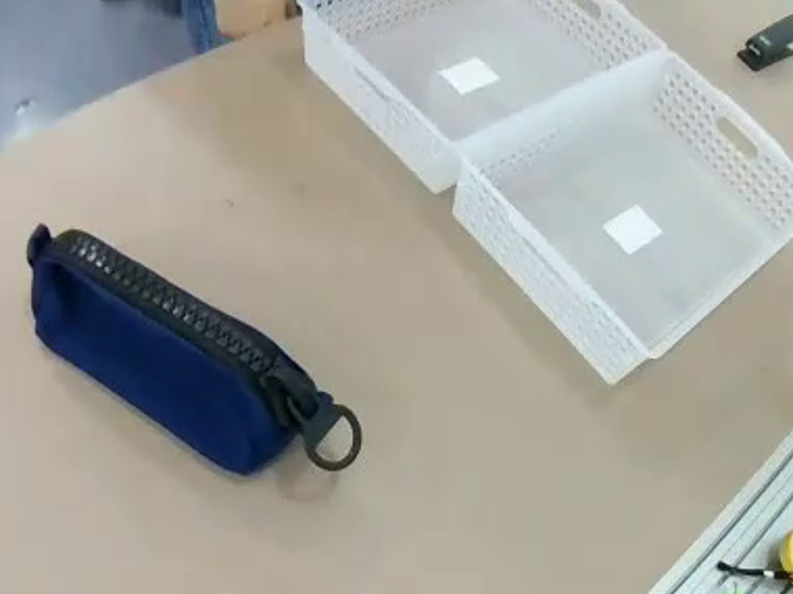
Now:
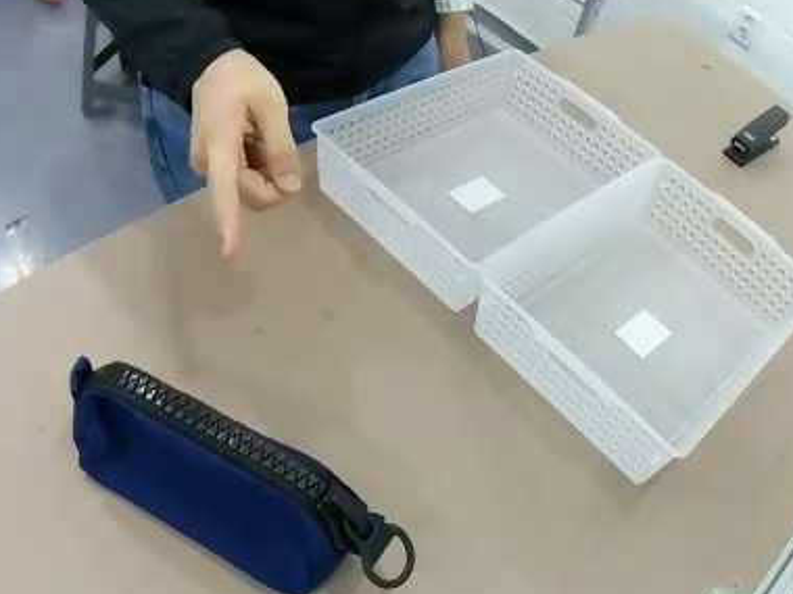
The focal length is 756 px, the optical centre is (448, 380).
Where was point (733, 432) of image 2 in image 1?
[718, 339]
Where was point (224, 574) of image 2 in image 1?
[171, 448]
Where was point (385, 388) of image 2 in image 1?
[353, 266]
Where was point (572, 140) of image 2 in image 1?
[576, 28]
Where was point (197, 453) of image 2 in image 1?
[142, 321]
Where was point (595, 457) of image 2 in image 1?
[568, 352]
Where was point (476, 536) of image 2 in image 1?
[434, 424]
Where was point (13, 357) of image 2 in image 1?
out of view
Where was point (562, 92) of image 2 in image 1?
out of view
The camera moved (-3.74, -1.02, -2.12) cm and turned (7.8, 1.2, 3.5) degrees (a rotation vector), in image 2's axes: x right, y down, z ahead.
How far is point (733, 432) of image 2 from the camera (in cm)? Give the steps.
Same point in image 1: (718, 339)
Lens distortion: too large to triangulate
Estimated depth ≈ 64.3 cm
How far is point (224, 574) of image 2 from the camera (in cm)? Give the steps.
Same point in image 1: (171, 448)
Lens distortion: too large to triangulate
Estimated depth ≈ 48.3 cm
